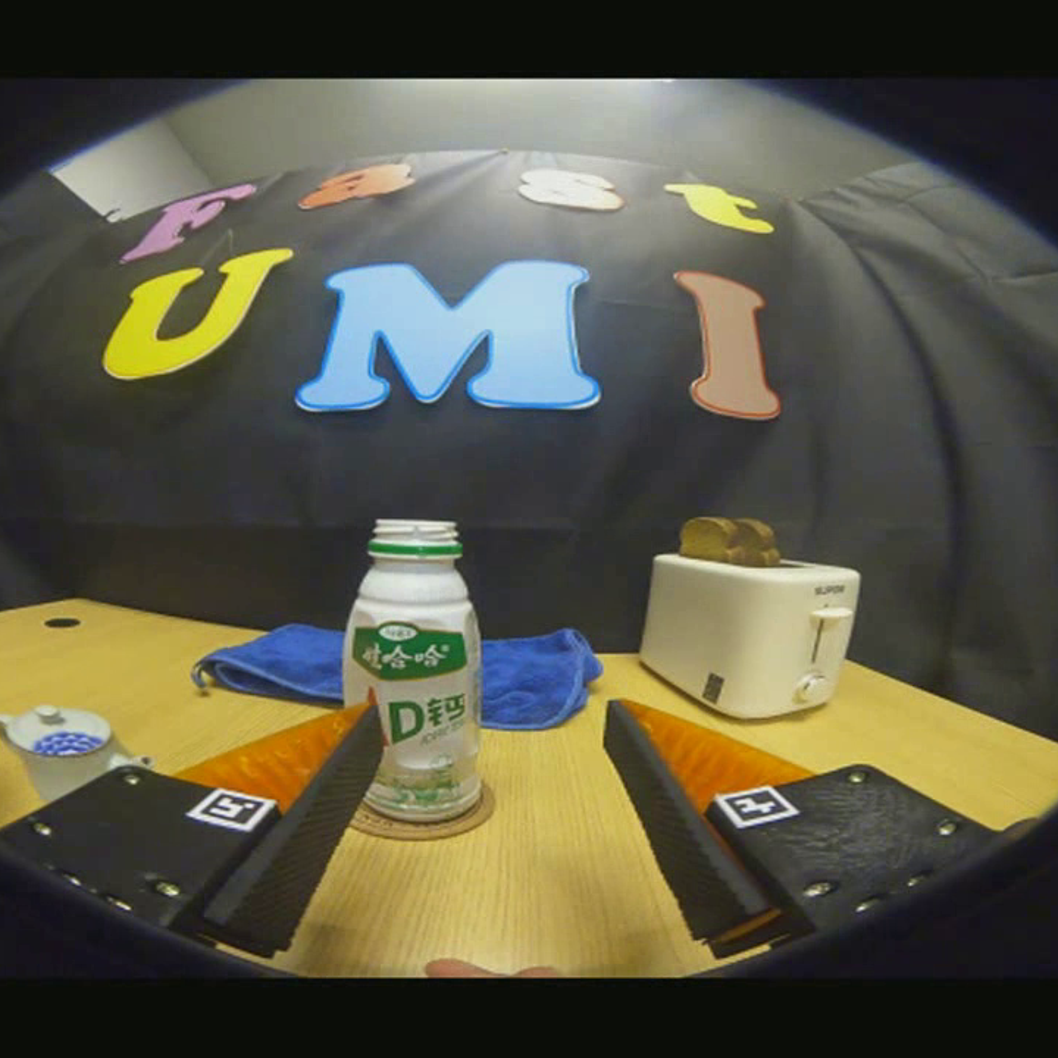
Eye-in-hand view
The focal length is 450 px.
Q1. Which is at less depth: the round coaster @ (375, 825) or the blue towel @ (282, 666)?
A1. round coaster

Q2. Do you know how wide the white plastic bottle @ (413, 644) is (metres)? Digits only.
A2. 0.059

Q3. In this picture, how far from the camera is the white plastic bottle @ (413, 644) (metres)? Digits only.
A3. 0.177

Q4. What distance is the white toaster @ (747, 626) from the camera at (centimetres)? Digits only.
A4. 30.0

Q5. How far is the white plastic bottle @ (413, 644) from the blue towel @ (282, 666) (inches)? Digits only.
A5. 9.5

